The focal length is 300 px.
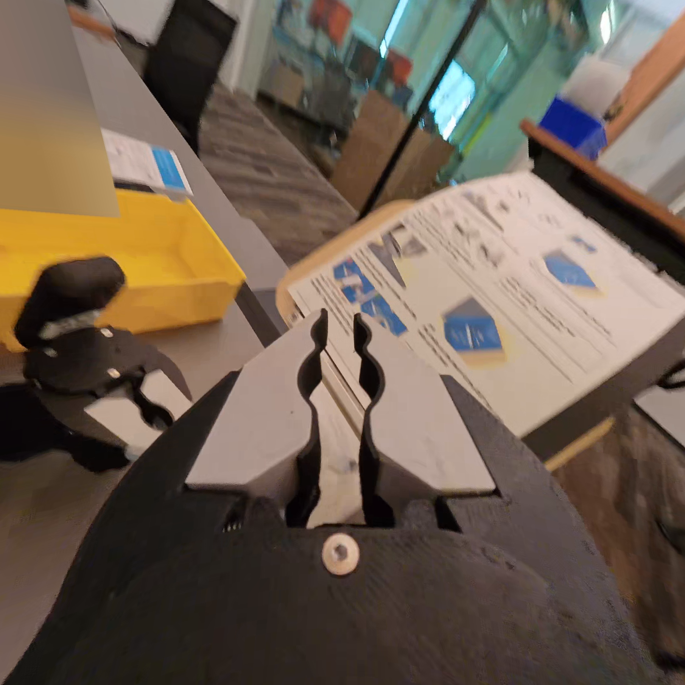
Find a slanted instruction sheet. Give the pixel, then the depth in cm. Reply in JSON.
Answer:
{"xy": [487, 315], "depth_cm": 33.2}

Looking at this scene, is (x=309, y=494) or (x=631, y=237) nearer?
(x=309, y=494)

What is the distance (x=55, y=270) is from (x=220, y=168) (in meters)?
2.850

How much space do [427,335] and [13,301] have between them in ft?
1.394

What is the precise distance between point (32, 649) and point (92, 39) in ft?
6.164

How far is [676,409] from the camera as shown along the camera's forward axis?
328.1 cm

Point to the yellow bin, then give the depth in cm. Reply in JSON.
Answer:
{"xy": [153, 264], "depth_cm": 54.5}

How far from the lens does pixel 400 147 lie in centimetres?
161.8

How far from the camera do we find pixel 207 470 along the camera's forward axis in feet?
0.216

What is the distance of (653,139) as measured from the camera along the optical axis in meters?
2.647

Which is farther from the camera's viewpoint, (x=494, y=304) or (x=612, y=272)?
(x=612, y=272)

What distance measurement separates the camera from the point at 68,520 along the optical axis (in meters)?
0.285

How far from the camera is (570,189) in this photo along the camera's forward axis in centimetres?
122.1

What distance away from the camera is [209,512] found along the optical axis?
0.058m

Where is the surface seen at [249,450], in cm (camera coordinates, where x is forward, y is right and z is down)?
(7.0, -2.2, 2.5)

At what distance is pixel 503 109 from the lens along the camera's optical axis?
438.7 centimetres

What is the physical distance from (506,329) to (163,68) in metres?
1.776

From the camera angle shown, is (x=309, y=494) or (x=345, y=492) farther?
(x=345, y=492)

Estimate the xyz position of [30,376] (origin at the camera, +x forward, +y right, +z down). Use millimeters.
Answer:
(213, -221, 25)
